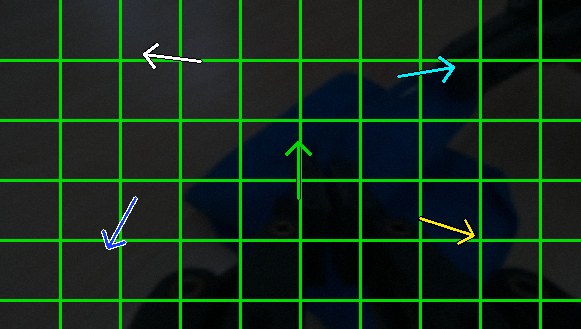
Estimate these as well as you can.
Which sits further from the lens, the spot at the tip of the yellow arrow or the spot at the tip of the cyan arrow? the spot at the tip of the yellow arrow
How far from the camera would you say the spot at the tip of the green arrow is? ~0.19 meters
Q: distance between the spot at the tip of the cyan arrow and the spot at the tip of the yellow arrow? ~0.10 meters
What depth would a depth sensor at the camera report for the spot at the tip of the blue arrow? ~0.16 meters
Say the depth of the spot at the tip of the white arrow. ~0.26 meters
